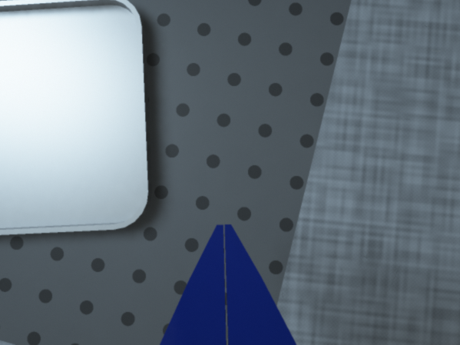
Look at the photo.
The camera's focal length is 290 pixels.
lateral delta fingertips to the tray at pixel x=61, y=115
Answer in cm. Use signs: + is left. 13.2
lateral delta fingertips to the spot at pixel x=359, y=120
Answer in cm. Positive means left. -11.0
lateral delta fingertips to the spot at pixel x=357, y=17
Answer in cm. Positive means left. -11.1
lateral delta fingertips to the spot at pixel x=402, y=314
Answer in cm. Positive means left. -14.0
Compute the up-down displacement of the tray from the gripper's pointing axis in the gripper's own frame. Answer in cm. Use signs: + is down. -5.8
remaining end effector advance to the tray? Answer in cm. 8.7
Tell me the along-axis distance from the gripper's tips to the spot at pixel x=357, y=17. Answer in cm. 10.9
